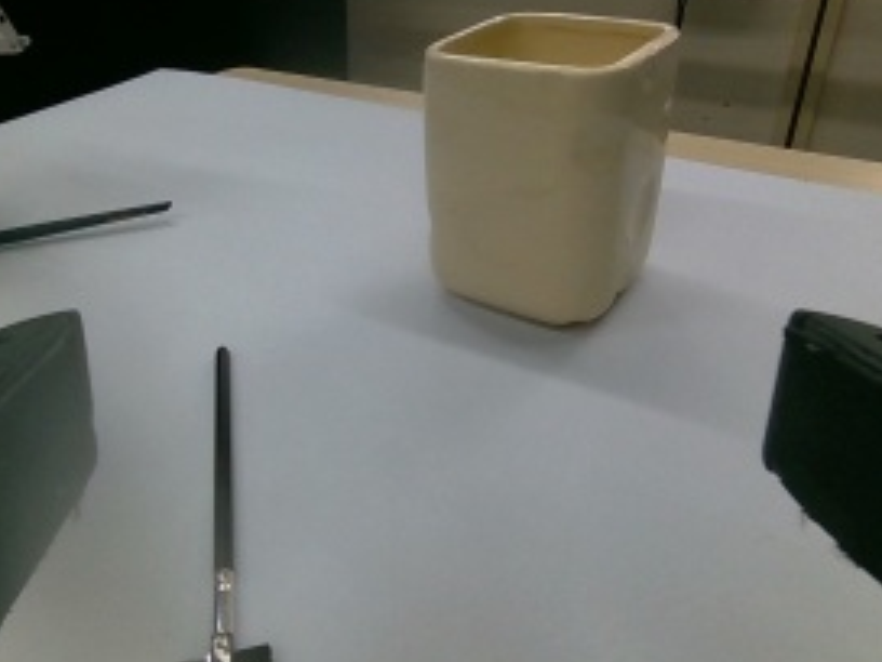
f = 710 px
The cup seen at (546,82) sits 239 mm from the camera.
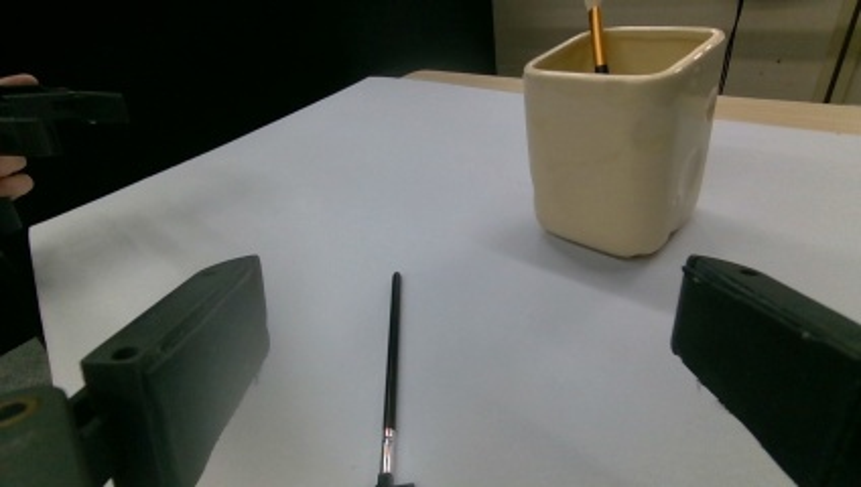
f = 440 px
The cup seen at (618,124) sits 208 mm from the camera.
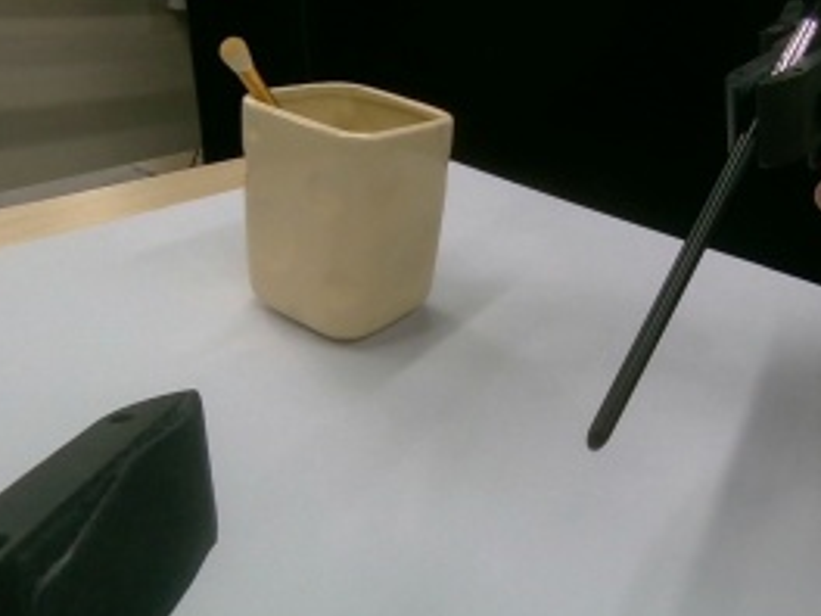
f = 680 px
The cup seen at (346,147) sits 292 mm from the camera.
